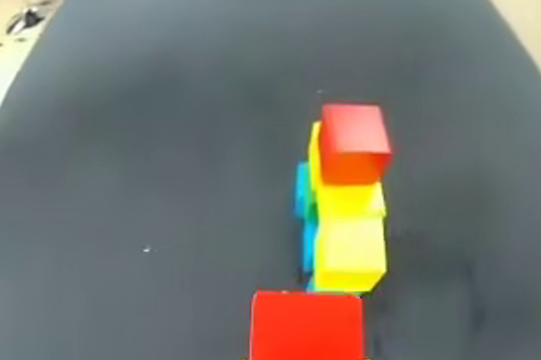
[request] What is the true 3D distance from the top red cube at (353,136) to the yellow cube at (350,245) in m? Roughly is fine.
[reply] I'd say 0.05m.
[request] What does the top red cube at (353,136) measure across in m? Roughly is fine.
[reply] My estimate is 0.03m.
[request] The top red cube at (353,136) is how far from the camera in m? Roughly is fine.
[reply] Maybe 0.18m.
